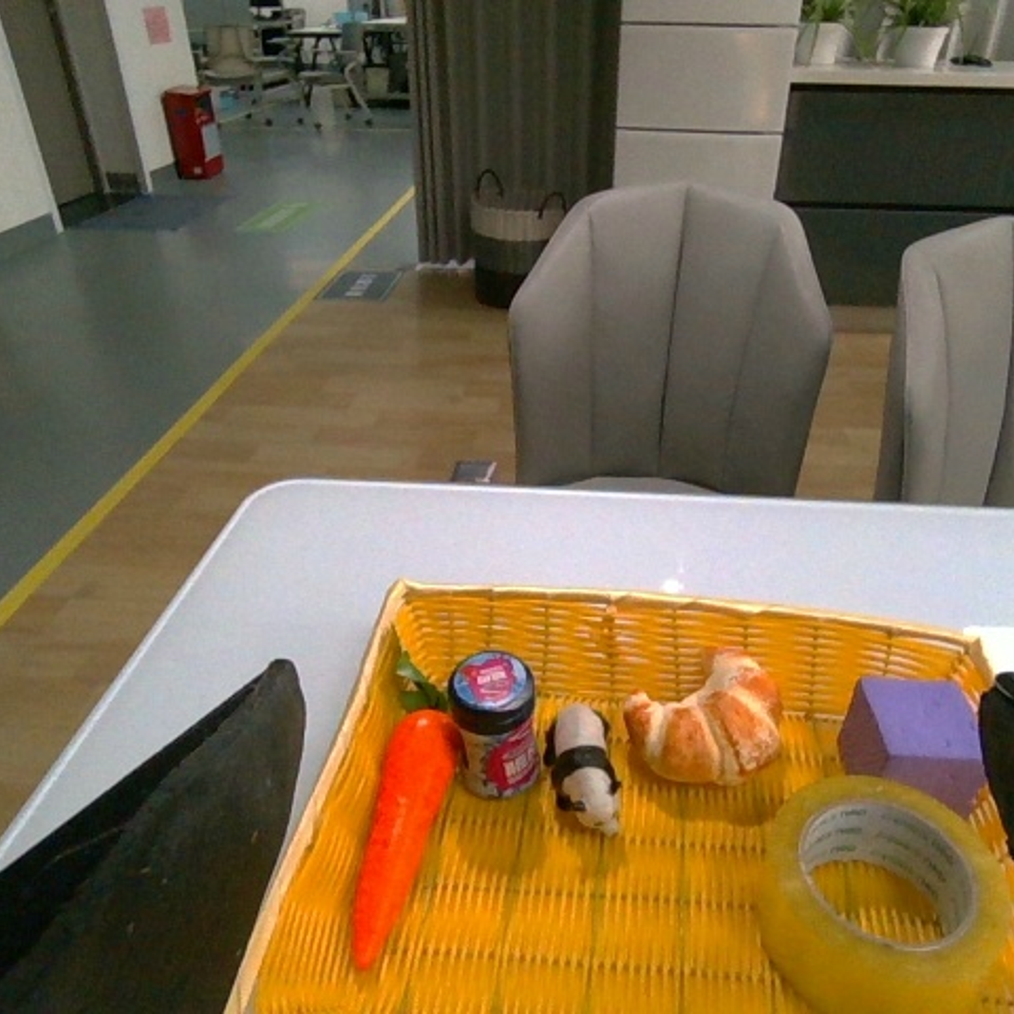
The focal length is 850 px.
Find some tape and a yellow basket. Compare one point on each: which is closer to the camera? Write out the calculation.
Tape: pixel (846, 970), depth ≈ 37.0 cm
Yellow basket: pixel (537, 913), depth ≈ 43.3 cm
Comparison: 37.0 < 43.3
Answer: tape
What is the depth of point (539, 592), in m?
0.550
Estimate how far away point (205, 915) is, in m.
0.079
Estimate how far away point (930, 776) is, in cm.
45.5
